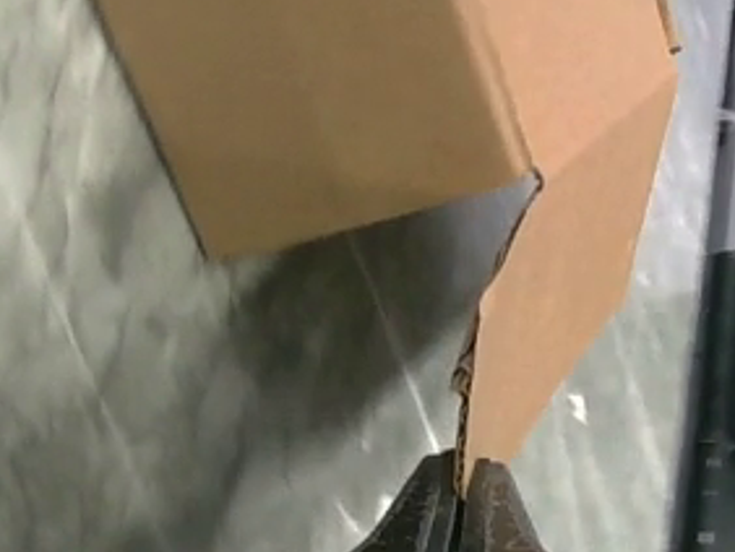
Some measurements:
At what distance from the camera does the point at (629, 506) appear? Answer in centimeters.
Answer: 31.1
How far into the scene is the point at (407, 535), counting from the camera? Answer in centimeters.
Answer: 10.7
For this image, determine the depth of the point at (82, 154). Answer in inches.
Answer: 6.4
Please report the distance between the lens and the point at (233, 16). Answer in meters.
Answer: 0.158
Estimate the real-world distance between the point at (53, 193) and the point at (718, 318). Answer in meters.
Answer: 0.333
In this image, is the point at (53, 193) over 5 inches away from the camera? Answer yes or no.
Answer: Yes
